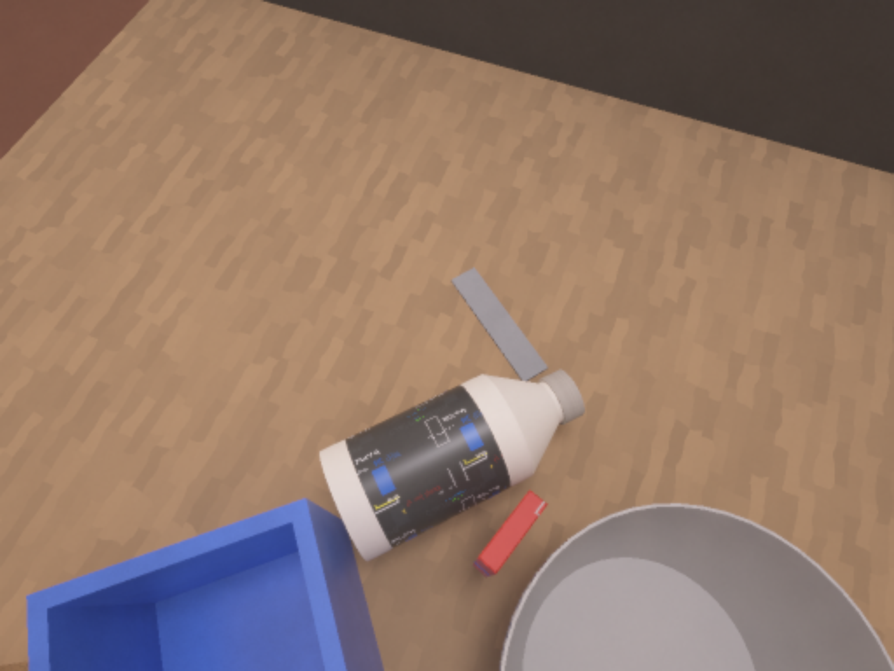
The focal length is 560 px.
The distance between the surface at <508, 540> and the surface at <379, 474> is 3in.
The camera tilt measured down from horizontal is 66 deg.
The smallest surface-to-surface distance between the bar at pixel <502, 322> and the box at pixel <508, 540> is 3in.
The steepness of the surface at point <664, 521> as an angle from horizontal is 81 deg.
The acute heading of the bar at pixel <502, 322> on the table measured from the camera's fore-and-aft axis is 30 deg.
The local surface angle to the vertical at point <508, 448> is 57 deg.
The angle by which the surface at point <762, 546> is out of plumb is 5 deg.
